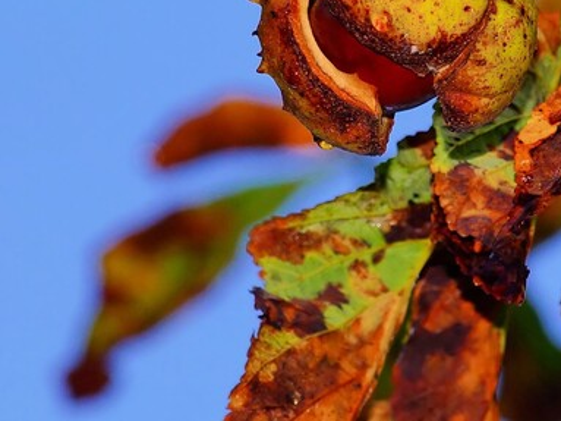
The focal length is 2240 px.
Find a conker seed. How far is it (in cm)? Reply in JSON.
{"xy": [368, 63], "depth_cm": 41.7}
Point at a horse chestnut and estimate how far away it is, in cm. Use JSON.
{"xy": [399, 11], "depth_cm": 39.6}
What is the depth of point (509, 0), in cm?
40.2
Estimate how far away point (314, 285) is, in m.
0.456
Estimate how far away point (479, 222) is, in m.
0.424
